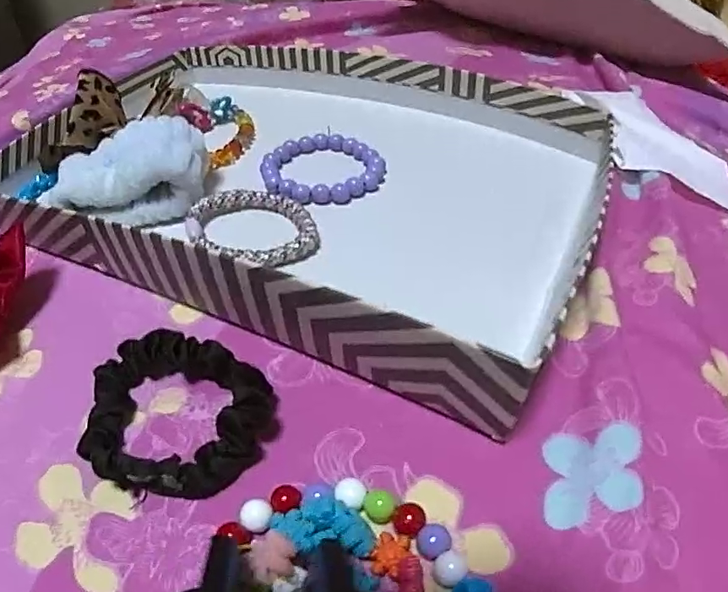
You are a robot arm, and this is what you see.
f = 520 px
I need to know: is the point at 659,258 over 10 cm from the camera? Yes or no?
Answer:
Yes
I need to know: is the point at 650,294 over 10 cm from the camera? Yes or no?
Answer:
Yes
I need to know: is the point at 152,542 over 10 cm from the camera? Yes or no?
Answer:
Yes
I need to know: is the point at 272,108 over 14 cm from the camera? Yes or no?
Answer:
Yes
